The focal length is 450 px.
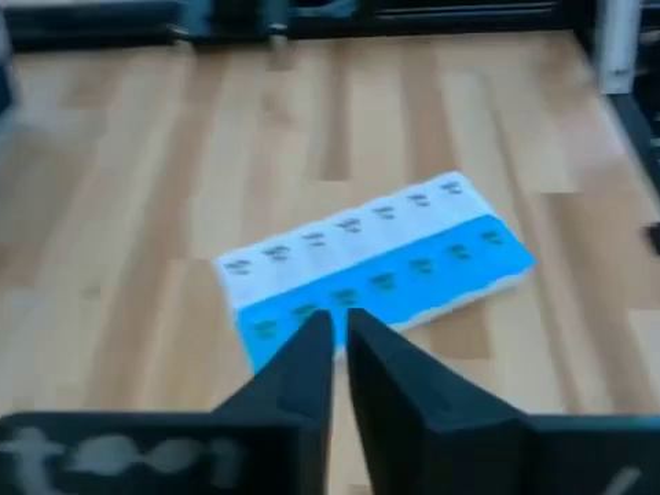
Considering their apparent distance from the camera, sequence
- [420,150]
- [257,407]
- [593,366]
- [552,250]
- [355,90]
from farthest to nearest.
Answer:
[355,90] → [420,150] → [552,250] → [593,366] → [257,407]

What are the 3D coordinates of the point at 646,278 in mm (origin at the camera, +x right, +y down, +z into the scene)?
(214, 21, 313)

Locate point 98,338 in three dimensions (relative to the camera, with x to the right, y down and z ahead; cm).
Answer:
(-16.1, 6.4, 29.8)

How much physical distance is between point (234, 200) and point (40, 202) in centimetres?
17.5

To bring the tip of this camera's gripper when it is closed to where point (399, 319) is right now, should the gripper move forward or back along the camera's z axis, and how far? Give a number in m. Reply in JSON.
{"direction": "forward", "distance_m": 0.155}

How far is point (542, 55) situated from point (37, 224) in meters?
0.513

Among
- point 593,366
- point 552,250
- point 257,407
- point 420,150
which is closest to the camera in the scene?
point 257,407

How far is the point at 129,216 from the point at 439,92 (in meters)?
0.312

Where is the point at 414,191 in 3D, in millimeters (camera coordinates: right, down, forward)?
(60, -40, 323)

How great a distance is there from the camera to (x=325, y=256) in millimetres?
293

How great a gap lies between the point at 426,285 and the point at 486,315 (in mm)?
54

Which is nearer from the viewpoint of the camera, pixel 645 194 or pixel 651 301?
pixel 651 301

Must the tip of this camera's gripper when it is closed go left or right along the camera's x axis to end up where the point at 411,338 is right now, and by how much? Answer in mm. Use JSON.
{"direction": "right", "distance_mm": 49}

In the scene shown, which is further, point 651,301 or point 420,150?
point 420,150

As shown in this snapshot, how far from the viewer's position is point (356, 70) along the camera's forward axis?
1.544ft

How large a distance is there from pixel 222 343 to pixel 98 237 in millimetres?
148

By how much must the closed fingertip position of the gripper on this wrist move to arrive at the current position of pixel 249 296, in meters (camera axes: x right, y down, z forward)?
(-0.054, 0.010, 0.167)

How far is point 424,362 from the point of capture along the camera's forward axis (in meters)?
0.076

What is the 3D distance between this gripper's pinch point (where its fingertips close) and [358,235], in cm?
19.5

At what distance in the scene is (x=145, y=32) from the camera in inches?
20.15

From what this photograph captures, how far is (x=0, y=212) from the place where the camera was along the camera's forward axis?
37.0 cm

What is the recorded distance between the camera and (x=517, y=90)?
0.441m

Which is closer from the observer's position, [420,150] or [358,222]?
[358,222]

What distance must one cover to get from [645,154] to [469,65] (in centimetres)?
18.3

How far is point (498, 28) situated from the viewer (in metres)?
0.502

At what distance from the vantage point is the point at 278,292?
0.910ft

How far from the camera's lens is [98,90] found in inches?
18.58
